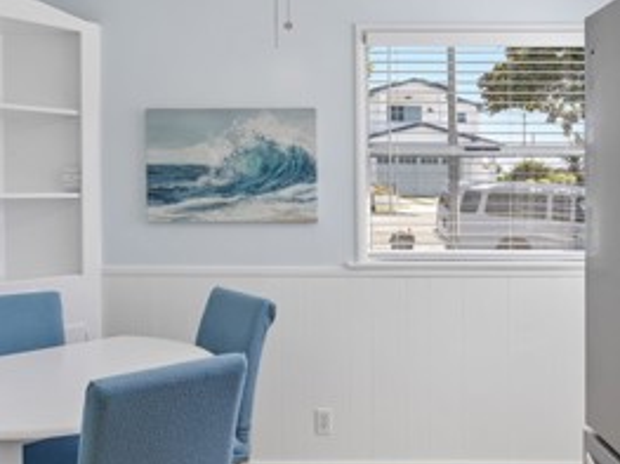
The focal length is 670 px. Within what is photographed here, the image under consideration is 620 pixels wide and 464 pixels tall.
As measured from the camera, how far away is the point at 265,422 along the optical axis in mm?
3145

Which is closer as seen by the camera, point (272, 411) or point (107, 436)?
point (107, 436)

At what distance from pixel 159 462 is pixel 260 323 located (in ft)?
3.08

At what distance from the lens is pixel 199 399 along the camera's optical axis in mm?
1526

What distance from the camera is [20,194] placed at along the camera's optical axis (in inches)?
113

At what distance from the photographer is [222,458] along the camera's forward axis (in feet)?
5.44

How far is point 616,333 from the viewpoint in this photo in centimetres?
132

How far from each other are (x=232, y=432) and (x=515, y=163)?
6.77 feet

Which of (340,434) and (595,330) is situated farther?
(340,434)

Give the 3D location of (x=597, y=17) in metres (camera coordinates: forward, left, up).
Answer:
(1.40, -0.60, 0.45)

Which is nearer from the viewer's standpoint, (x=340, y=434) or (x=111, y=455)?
(x=111, y=455)

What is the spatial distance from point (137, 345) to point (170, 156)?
0.95 meters

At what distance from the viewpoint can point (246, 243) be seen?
10.3ft

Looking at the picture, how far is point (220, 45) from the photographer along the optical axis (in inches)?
121

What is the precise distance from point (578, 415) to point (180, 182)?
210 centimetres

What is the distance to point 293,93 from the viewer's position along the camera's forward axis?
121 inches

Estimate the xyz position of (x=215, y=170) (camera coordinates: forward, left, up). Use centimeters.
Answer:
(309, 44, 29)

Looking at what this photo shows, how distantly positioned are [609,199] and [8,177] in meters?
2.65

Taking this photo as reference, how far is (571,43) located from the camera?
3.13 metres

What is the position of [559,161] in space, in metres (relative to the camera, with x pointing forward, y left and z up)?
(3.16, -1.17, 0.34)

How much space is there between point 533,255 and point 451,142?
64 centimetres
